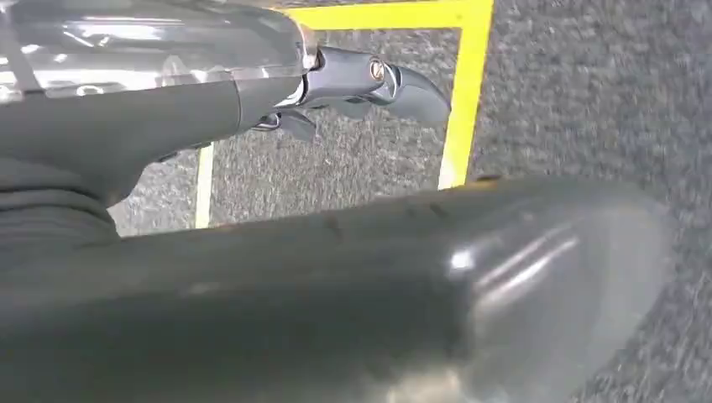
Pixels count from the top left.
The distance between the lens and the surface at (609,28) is 19 inches.
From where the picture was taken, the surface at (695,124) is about 18 inches away.
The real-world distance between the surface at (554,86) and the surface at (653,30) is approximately 5 inches.
